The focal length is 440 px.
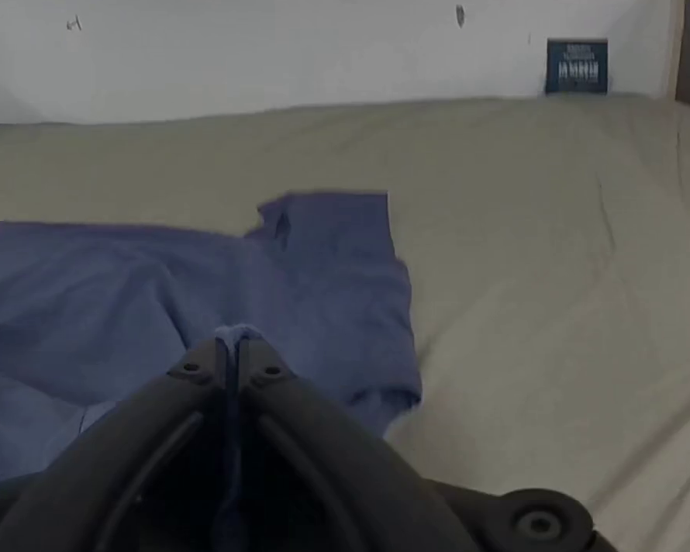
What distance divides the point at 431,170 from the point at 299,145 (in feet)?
0.819

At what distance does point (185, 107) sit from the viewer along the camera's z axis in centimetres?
100.9

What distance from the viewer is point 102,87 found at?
969 millimetres

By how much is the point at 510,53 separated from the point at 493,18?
0.317 feet

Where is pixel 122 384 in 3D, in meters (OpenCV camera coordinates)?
(-0.191, 0.107, 0.359)

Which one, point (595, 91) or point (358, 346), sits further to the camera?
point (595, 91)

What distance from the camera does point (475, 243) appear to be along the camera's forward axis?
0.528 m

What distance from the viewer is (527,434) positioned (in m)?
0.343

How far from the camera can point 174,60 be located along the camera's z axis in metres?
0.924

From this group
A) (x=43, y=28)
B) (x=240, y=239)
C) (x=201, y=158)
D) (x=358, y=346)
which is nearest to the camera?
(x=358, y=346)

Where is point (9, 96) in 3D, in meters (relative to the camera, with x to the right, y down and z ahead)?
(-1.012, -0.500, 0.979)

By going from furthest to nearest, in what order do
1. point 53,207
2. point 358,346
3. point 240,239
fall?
point 53,207 > point 240,239 > point 358,346

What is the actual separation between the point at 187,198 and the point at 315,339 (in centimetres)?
35.7

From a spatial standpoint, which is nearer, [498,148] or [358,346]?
[358,346]

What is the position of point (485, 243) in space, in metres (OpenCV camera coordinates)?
(0.171, -0.033, 0.528)

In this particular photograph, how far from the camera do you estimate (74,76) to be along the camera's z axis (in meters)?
0.944

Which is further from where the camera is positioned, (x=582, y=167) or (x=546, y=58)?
(x=546, y=58)

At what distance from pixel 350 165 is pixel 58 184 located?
0.539 meters

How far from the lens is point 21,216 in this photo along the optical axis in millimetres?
599

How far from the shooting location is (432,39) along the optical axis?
2.960ft

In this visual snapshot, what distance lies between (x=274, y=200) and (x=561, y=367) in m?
0.400

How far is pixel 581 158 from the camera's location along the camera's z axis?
2.183ft

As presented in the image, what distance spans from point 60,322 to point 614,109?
106.3 centimetres
